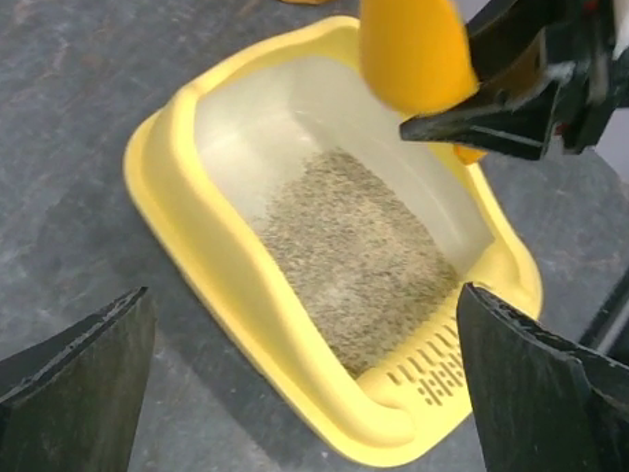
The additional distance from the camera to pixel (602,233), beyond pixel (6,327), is 265 millimetres.
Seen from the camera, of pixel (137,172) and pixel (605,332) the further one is pixel (605,332).
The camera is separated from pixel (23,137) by 545 millimetres.
